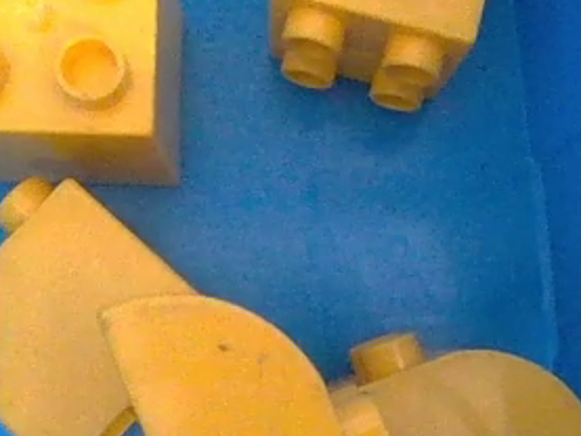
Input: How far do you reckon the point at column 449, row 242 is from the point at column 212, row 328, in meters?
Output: Just about 0.075 m.
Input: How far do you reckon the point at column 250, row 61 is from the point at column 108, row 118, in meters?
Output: Just about 0.045 m.
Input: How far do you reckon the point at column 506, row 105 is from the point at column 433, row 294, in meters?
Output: Just about 0.038 m.
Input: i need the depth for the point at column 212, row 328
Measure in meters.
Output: 0.085 m or so.
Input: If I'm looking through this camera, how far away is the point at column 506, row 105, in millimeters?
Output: About 153 mm.
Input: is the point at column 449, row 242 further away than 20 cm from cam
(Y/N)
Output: N
